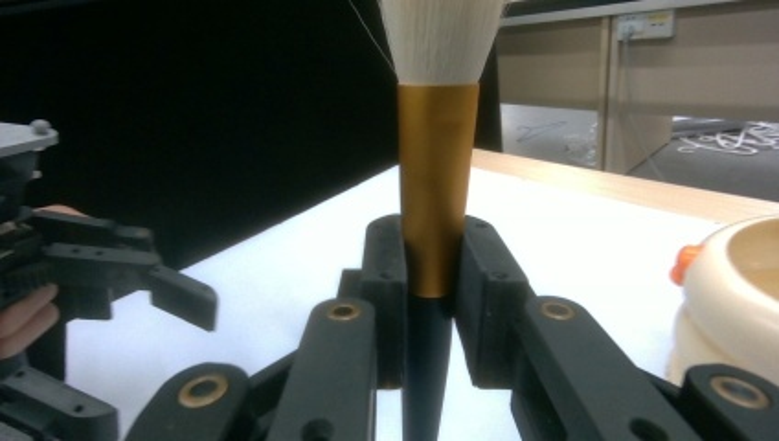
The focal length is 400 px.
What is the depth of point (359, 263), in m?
0.406
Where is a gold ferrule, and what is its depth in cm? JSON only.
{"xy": [436, 107], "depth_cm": 7.9}
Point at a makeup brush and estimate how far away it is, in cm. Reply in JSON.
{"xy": [441, 32], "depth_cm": 7.2}
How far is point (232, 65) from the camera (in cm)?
84.4
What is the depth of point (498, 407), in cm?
24.0
